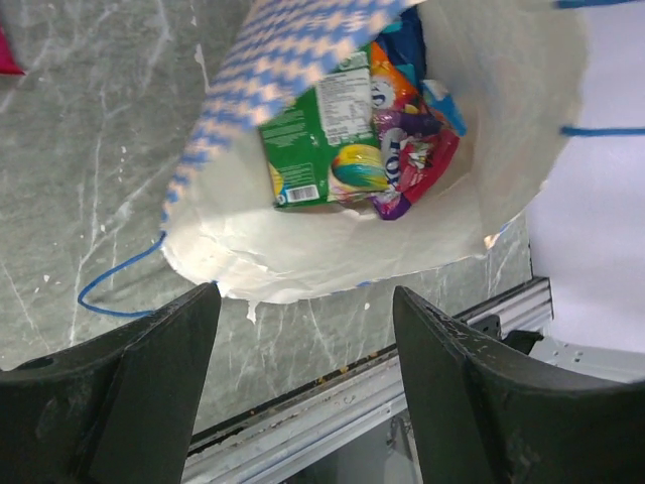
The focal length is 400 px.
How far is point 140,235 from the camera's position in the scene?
16.19 inches

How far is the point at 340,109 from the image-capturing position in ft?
1.26

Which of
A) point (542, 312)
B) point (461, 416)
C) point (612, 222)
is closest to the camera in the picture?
point (461, 416)

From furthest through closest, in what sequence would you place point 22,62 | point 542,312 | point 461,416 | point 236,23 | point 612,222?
point 542,312 → point 612,222 → point 236,23 → point 22,62 → point 461,416

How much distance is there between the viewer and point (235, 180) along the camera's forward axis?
16.44 inches

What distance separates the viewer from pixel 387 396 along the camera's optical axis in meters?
0.60

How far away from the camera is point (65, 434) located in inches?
2.61

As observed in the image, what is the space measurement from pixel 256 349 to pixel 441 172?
0.30 m

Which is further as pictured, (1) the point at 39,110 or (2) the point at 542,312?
(2) the point at 542,312

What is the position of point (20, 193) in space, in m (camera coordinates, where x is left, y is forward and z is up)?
(0.274, 0.356, 0.047)

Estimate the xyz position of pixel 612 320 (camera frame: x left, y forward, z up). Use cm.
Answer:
(-55.7, 74.7, -14.5)

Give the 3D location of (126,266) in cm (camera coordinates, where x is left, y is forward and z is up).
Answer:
(20.1, 40.5, -2.3)

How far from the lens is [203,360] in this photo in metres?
0.13

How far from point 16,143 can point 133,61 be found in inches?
5.39

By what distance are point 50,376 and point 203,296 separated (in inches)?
2.69

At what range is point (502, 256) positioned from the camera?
748 millimetres

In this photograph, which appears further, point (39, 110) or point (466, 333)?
point (39, 110)

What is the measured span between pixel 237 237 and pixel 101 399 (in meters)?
0.35

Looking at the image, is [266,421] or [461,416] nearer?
[461,416]

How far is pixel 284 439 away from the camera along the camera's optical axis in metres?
0.51

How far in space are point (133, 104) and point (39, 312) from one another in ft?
0.73

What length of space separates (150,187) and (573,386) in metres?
0.42

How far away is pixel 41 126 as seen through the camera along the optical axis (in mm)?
363
